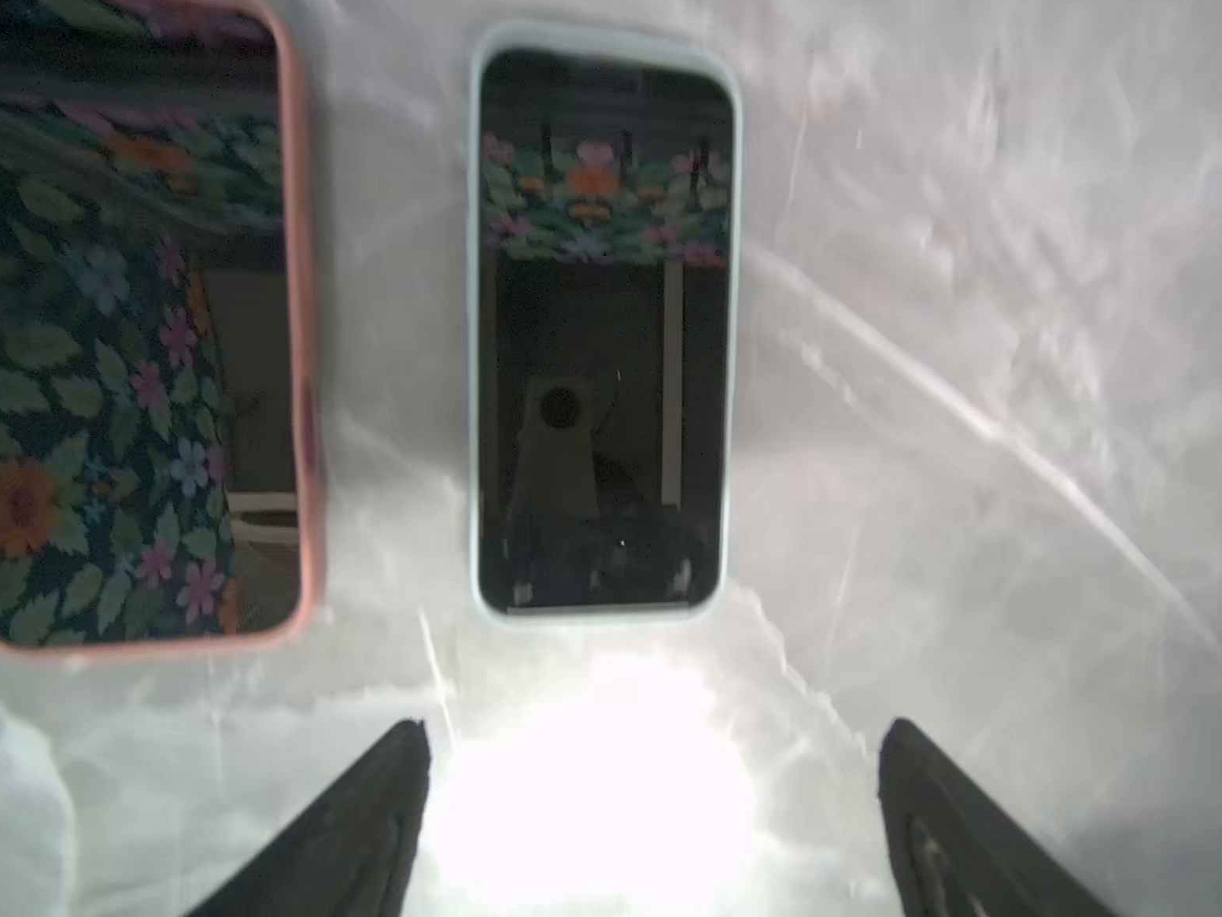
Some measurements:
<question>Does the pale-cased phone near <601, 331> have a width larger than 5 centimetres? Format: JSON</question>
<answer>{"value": true}</answer>
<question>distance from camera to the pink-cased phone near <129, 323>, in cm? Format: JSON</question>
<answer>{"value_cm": 13.2}</answer>
